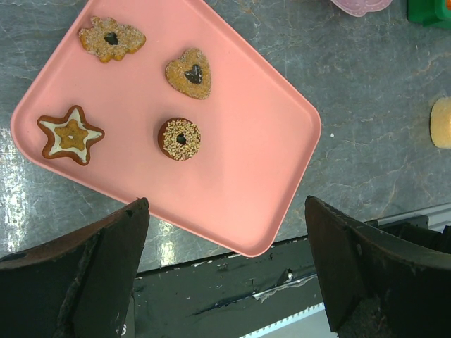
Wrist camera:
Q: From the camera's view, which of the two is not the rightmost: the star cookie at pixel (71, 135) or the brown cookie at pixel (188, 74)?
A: The star cookie.
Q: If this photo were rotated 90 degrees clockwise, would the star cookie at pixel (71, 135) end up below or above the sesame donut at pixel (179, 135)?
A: Above.
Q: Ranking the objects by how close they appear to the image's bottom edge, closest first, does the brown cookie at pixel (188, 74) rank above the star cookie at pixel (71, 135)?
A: No.
